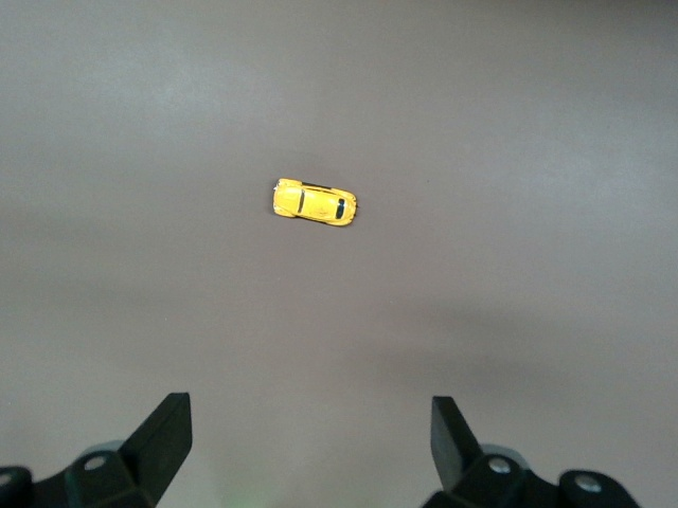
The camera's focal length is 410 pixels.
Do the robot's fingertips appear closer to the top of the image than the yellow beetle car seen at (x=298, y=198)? No.
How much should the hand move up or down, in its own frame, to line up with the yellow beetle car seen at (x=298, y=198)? 3.5 in up.
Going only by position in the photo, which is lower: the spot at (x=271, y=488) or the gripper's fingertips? The spot at (x=271, y=488).
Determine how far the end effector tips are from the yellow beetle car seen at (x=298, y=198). About 14.7 in.
